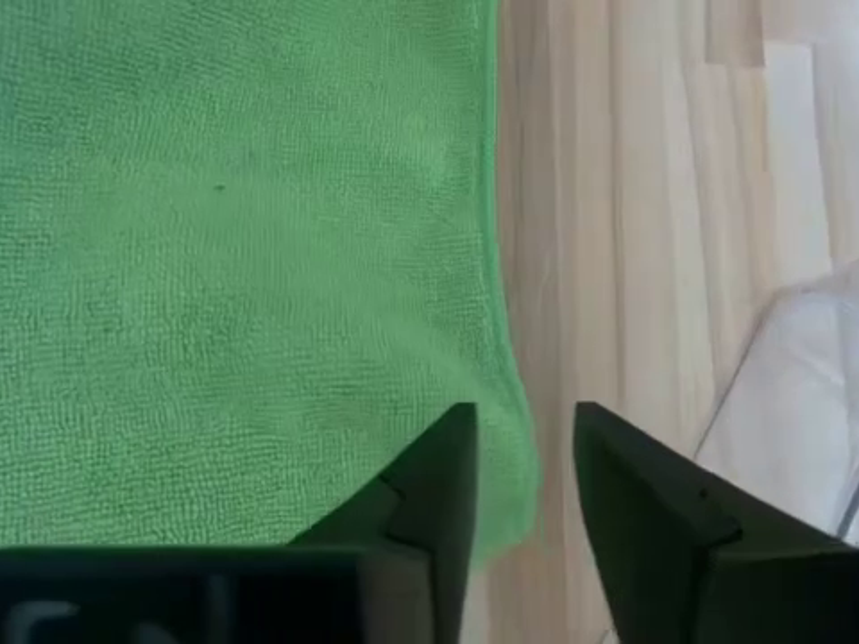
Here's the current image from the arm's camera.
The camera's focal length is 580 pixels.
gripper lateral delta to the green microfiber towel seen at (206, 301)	left by 4 in
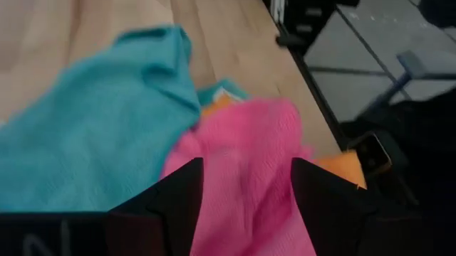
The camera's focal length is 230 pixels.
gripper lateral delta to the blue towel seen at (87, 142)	left by 6 in
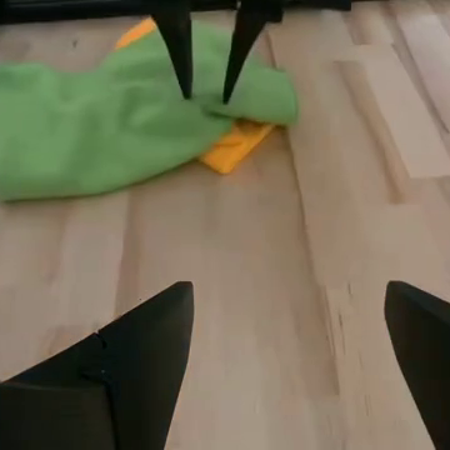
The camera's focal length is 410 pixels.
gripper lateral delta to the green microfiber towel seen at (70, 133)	left by 7 in
